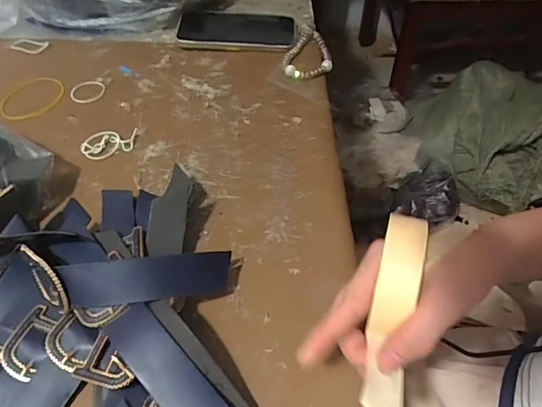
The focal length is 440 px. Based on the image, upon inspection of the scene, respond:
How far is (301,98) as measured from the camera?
1.683ft

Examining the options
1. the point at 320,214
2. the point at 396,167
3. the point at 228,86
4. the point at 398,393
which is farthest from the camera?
the point at 396,167

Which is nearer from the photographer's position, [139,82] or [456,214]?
[139,82]

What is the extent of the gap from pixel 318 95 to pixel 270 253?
22.9 cm

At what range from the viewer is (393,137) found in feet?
4.290

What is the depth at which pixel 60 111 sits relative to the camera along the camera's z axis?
50.7 cm

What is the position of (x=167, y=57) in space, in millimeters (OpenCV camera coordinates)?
(-134, -188, 572)

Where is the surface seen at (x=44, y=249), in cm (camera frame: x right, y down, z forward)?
(-18.5, 3.8, 36.5)

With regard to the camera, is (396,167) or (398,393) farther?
(396,167)

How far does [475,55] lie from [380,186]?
649 mm

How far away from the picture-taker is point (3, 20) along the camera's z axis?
61.3 centimetres

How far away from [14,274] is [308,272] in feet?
0.790

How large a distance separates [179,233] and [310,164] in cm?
15.9

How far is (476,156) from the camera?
1.195 m

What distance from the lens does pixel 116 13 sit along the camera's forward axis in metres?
0.592

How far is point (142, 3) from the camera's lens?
57.9 cm

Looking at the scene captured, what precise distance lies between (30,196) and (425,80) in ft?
4.852

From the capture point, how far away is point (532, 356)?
42.1cm

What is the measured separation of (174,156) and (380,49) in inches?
58.99

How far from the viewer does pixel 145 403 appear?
29.2 centimetres

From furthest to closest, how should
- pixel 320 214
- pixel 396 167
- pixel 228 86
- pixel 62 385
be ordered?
pixel 396 167 > pixel 228 86 > pixel 320 214 > pixel 62 385

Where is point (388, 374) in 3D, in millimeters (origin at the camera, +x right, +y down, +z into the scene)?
(74, 108, 275)

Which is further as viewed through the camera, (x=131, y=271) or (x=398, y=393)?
(x=131, y=271)
